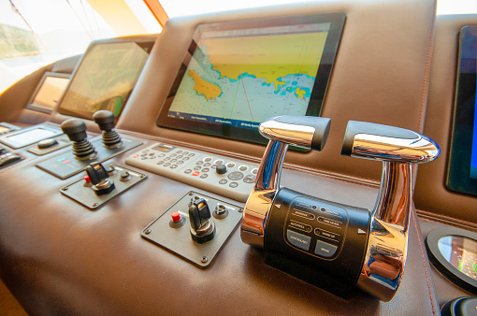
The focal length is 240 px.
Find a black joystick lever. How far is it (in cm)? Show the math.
Location: (201, 222)
Opposite edges: (196, 199), (204, 242)
Size in pixels = sqrt((204 - 196)^2 + (242 - 199)^2) = 44 px
Real size: about 5.1 cm
Depth = focal length * real size / size in pixels = 240 * 5.1 / 44 = 27.8 cm
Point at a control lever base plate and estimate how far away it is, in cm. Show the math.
Location: (183, 231)
Opposite edges: (142, 237), (239, 221)
Size in pixels = sqrt((239 - 142)^2 + (237 - 221)^2) = 98 px
Real size: about 12.3 cm
Depth = focal length * real size / size in pixels = 240 * 12.3 / 98 = 30.1 cm
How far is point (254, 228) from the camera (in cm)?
25.8
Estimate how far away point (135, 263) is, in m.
0.280
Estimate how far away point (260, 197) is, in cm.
26.8
